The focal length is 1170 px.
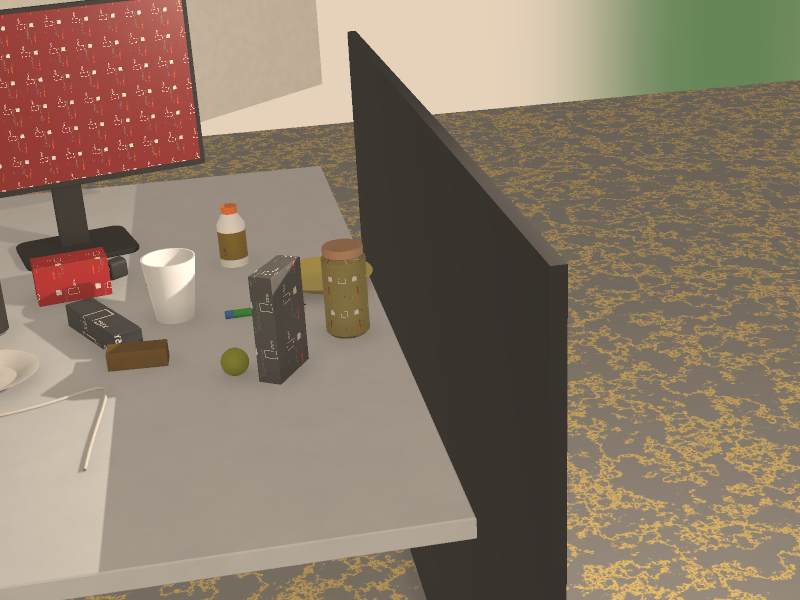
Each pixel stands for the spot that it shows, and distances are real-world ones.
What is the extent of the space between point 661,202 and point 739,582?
8.634ft

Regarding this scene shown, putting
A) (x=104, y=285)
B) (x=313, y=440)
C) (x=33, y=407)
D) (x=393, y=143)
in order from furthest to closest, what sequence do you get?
1. (x=393, y=143)
2. (x=104, y=285)
3. (x=33, y=407)
4. (x=313, y=440)

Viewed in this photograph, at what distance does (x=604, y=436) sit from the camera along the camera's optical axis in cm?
311.6

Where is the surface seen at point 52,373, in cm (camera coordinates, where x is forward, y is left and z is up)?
(180.8, 53.8, -11.4)

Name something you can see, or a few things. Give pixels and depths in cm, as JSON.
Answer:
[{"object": "bottle", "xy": [232, 237], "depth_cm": 217.5}]

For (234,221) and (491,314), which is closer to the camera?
(491,314)

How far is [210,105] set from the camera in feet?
21.994

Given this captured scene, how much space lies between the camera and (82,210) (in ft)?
7.619

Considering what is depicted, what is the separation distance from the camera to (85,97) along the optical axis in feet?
7.360

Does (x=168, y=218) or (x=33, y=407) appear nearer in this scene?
(x=33, y=407)

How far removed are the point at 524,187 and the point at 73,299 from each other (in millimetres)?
3356

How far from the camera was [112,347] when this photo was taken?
1.814 metres

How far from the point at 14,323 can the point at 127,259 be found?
32.2 centimetres

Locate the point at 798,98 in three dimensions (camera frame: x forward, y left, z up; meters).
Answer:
(6.456, -2.201, 1.113)

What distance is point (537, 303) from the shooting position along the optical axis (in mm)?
1332

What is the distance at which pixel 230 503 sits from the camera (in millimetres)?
1436

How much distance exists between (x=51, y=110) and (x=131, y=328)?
1.960 feet

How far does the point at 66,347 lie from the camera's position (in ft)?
6.224
